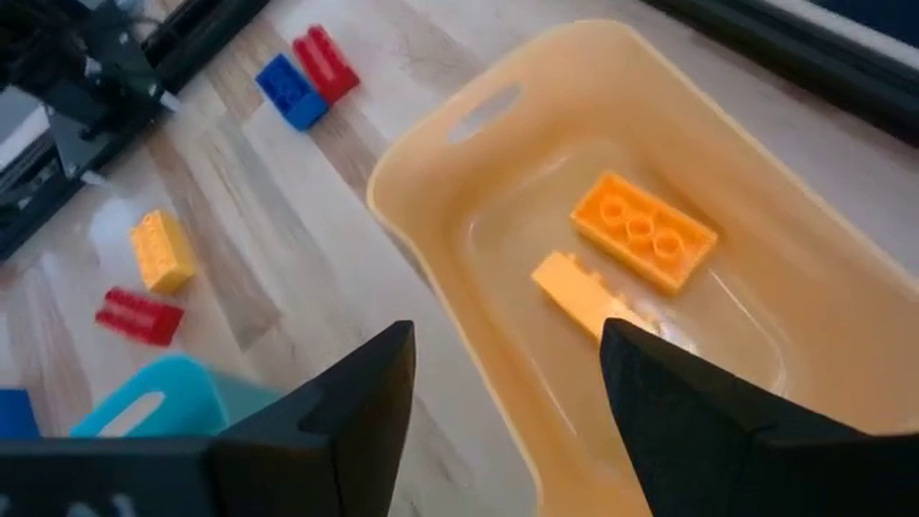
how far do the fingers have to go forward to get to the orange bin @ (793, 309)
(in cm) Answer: About 8.5cm, forward only.
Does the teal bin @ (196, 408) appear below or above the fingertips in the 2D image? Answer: The teal bin @ (196, 408) appears below the fingertips in the 2D image.
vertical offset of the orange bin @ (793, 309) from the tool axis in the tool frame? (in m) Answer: The up/down offset of the orange bin @ (793, 309) from the tool axis, in gripper coordinates, is 0.036m down.
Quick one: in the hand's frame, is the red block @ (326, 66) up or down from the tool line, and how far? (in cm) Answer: The TCP, moving up or down in the gripper's frame to center on the red block @ (326, 66), needs to go 6.9cm up.
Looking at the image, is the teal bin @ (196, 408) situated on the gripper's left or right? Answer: Confirmed: left.
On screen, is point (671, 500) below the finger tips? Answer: Yes.
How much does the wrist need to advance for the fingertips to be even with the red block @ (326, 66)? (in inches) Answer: Around 11.4in forward.
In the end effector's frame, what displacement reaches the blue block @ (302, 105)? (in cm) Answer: Move the gripper 13.6cm to the left, 4.1cm up and 27.5cm forward.
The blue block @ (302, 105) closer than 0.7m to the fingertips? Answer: Yes
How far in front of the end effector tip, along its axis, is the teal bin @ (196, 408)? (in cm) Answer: 13.0cm ahead.
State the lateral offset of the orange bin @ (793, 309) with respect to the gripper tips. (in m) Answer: My estimate is 0.132m to the right.
